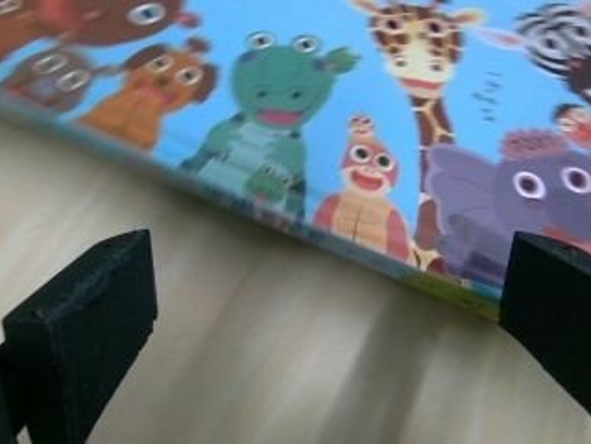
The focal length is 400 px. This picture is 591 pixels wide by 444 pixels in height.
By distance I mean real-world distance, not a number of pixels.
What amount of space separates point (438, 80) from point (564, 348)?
87 millimetres

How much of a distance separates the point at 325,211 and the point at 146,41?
79 mm

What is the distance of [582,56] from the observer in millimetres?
137

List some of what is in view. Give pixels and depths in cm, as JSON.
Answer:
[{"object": "book", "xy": [418, 111], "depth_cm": 12.2}]

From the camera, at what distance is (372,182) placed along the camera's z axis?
11.1cm

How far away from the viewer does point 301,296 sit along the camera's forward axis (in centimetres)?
13.0

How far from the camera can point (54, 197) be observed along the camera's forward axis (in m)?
0.135

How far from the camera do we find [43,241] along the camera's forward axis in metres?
0.128

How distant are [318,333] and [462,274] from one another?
5.2cm

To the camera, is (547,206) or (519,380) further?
(519,380)

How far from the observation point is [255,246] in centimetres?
13.5

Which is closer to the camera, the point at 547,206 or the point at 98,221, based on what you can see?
the point at 547,206

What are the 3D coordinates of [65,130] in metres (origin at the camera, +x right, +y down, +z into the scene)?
(-0.067, -0.027, 0.115)

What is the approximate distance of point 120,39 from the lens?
4.92 inches

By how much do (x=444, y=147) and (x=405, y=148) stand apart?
0.012 metres

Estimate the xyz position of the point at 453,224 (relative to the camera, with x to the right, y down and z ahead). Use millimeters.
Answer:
(42, 1, 108)

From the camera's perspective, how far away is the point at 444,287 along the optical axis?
105 mm
